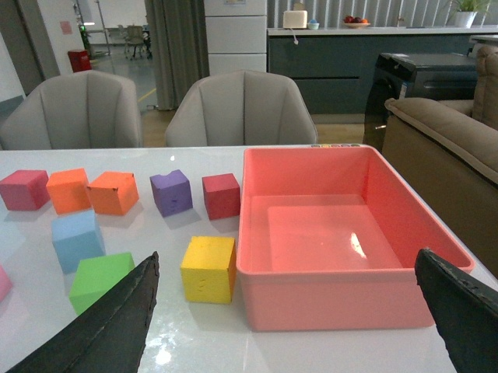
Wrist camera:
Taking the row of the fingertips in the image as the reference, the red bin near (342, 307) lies below it.
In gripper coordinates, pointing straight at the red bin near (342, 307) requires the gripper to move down.
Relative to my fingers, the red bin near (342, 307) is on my right.
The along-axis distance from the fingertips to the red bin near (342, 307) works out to 6 in.
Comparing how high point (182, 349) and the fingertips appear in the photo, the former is lower.
